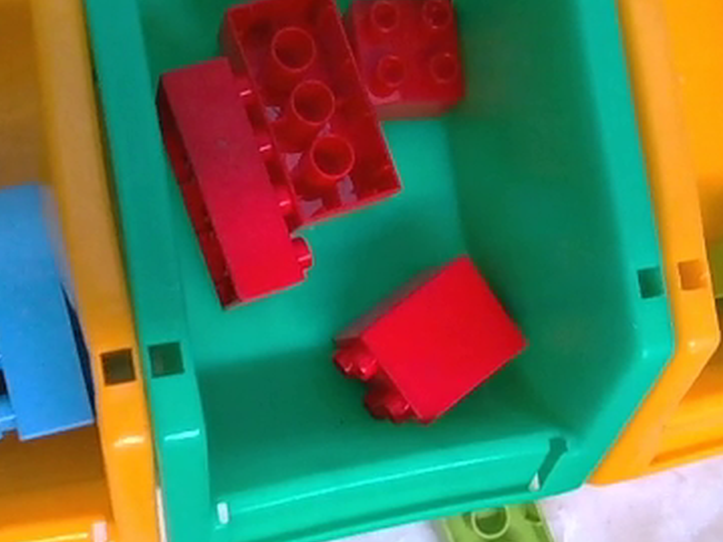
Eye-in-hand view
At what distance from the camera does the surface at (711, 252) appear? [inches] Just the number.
11.0
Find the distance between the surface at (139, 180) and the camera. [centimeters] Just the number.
16.0
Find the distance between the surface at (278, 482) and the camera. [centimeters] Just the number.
19.4
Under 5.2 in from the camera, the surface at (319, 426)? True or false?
False.
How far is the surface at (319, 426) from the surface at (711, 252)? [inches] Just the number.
5.7
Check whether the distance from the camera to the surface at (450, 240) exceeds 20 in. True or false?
False.
